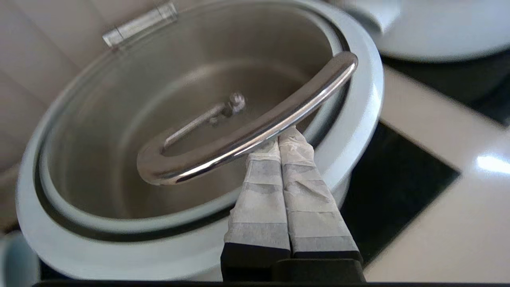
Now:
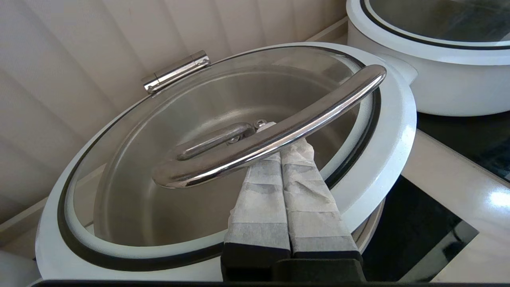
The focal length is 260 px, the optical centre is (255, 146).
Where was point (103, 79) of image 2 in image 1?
[56, 32]
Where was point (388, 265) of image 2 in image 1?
[370, 214]
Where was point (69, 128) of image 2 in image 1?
[23, 89]
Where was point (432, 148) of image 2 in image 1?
[418, 93]
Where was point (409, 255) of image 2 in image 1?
[391, 203]
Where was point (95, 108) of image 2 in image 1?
[51, 66]
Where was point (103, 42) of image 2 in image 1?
out of view
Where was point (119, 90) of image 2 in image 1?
[77, 45]
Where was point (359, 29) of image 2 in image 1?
out of view
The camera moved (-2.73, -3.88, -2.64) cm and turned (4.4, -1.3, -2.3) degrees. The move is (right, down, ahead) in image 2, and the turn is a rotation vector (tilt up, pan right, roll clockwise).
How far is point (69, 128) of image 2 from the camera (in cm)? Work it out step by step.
In image 1: (23, 89)
Lens distortion: small
Corrected for the turn = (23, 89) rotated by (-4.4, 1.3, 2.3) degrees = (39, 102)
Disparity in x = 39 − 69 = -30 px
Pixels from centre = 39 − 255 = -216 px
Depth = (focal length × move right − pixels from centre × move ahead) ÷ disparity = (260 × (-2.73) − (-216) × (-2.64)) ÷ (-30) = (-709.8 − 570.24) ÷ (-30) = -1280.04 ÷ (-30) = 42.7 cm
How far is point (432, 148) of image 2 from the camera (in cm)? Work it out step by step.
In image 1: (418, 93)
Lens distortion: small
Corrected for the turn = (418, 93) rotated by (-4.4, 1.3, 2.3) degrees = (426, 120)
Disparity in y = 120 − 148 = -28 px
Pixels from centre = 120 − 146 = -26 px
Depth = (focal length × move down − pixels from centre × move ahead) ÷ disparity = (260 × (-3.88) − (-26) × (-2.64)) ÷ (-28) = (-1008.8 − 68.64) ÷ (-28) = -1077.44 ÷ (-28) = 38.5 cm
